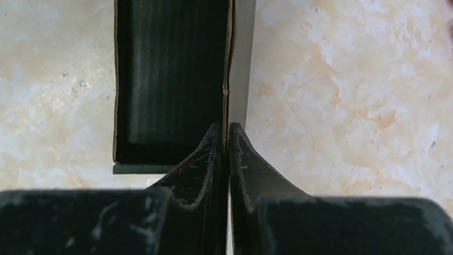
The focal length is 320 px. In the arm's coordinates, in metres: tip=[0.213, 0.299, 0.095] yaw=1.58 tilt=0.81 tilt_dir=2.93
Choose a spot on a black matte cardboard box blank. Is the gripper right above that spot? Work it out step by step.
Black matte cardboard box blank: pixel (184, 30)
Where the gripper would land: (204, 105)
Error right in the image: about -0.015 m
Error up in the image: about 0.051 m
Image right, in the arm's axes = (cos(yaw), sin(yaw)) = (cos(1.58), sin(1.58)) = (-0.009, 1.000)
Image up, in the arm's axes = (-sin(yaw), cos(yaw)) = (-1.000, -0.009)
Move = error right * image right + error up * image up = -0.015 * (-0.009, 1.000) + 0.051 * (-1.000, -0.009) = (-0.051, -0.015) m
Target = tip + move = (0.213, 0.299) + (-0.051, -0.015) = (0.162, 0.284) m
Length of the move = sqrt((-0.051)^2 + (-0.015)^2) = 0.053 m
Lined up (within 0.02 m)? 0.053 >= 0.02, so no
